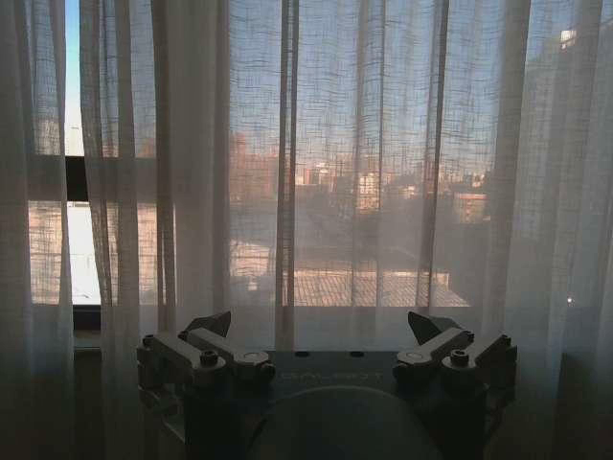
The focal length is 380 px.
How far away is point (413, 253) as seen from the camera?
1.009 metres

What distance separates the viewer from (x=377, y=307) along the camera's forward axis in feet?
3.328

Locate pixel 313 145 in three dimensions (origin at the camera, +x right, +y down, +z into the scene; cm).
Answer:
(2.9, -22.2, 95.0)

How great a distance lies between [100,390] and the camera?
1.028 meters

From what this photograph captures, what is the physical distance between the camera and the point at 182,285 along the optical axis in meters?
0.942

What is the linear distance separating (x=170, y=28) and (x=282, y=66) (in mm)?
278

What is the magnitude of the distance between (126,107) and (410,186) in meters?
0.741

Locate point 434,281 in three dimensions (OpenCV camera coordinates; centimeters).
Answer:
(36.4, 13.4, 103.1)

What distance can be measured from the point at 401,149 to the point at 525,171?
0.347 metres

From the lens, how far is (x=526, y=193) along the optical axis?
39.74 inches

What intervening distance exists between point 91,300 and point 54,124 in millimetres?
469

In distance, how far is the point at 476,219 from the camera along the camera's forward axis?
101.7 centimetres

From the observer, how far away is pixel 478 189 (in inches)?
39.64

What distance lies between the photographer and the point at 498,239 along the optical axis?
3.362 ft

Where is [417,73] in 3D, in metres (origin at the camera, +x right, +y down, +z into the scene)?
(0.297, -0.414, 0.965)

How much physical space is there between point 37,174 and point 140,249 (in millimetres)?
291

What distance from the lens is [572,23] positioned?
0.967m

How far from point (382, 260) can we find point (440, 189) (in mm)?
244
